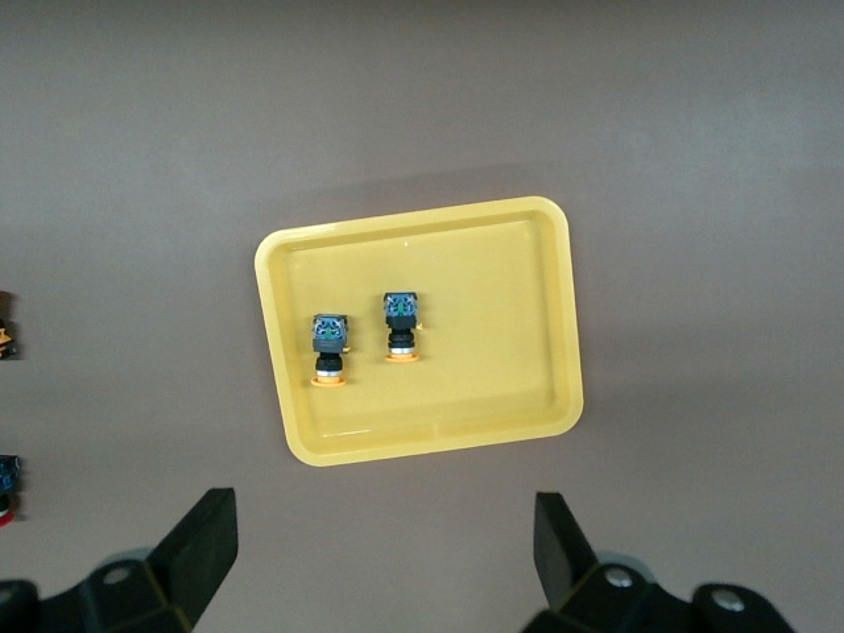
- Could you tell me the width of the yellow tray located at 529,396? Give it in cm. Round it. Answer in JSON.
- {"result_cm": 34}
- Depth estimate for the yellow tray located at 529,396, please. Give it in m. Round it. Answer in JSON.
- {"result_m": 0.59}
